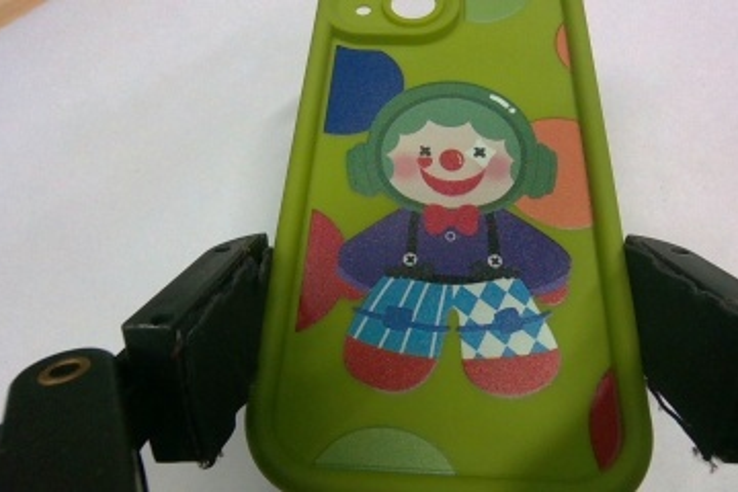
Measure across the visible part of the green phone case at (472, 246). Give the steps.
Physical size ≈ 6.8 cm
Edges: (277, 246), (620, 246)
Size in pixels = 620 - 277 = 343 px
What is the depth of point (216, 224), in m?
0.171
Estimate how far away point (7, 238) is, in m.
0.178
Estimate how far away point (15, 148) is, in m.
0.198
